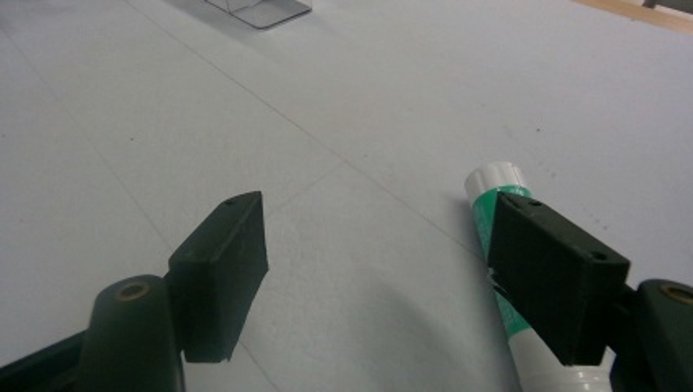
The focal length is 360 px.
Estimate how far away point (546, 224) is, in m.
0.077
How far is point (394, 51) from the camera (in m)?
0.264
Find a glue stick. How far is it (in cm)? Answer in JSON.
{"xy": [545, 376], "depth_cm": 10.6}
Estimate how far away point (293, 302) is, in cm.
14.0
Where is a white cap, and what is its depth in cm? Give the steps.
Location: (497, 175)
Edge pixels: (465, 187), (520, 172)
Span in pixels = sqrt((520 - 465)^2 + (187 - 172)^2) = 57 px
Real span ≈ 2.4 cm
Depth = focal length * real span / span in pixels = 360 * 2.4 / 57 = 15.2 cm
